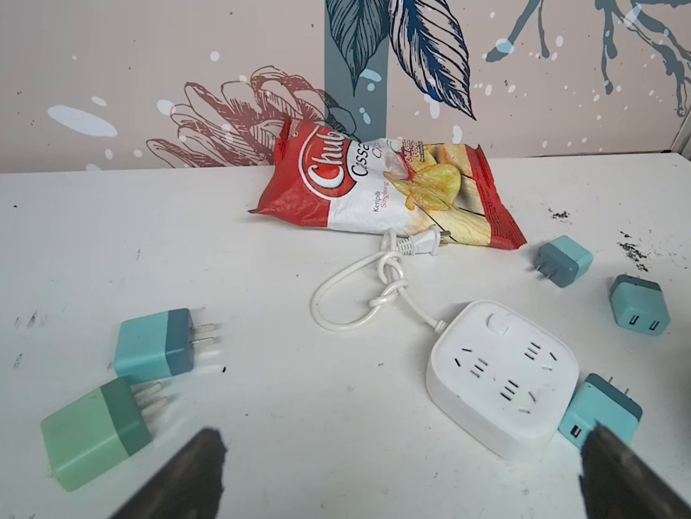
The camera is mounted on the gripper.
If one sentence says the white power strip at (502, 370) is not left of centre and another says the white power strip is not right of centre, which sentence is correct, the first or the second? the first
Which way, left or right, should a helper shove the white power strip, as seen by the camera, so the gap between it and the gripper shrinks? left
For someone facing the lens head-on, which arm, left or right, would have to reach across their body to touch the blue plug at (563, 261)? right
